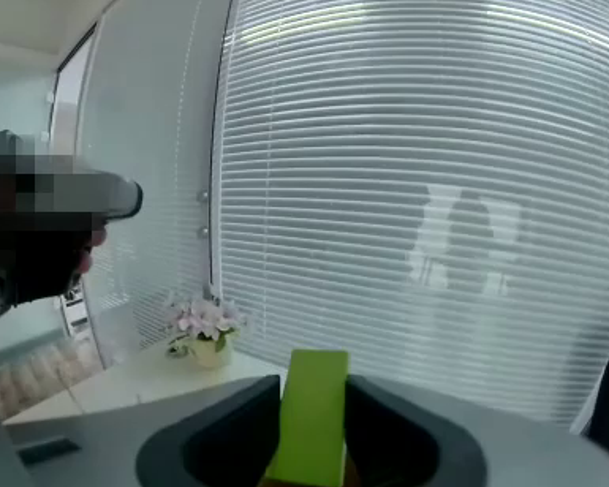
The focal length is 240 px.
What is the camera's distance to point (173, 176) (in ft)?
2.280

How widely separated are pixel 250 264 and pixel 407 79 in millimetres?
566

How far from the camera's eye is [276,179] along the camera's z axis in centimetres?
56.3

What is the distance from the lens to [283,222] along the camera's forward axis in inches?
22.38

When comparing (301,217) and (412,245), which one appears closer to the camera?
(412,245)

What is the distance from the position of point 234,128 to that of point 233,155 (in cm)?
7.2

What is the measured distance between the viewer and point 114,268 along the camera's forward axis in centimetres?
64.8

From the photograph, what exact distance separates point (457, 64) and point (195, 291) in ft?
2.951

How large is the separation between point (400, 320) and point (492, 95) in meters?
0.515

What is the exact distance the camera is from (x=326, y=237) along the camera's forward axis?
20.93 inches

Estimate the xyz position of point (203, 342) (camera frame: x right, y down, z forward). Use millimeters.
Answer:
(-249, 236, 534)

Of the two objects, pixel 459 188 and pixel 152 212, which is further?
pixel 152 212

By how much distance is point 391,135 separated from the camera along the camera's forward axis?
450mm

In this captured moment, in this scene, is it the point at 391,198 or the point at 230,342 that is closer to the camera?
the point at 391,198

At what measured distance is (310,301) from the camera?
22.26 inches

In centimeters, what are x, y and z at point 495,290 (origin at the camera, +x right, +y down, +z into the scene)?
(39.4, 9.2, 39.9)

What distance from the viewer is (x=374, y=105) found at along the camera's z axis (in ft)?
1.492

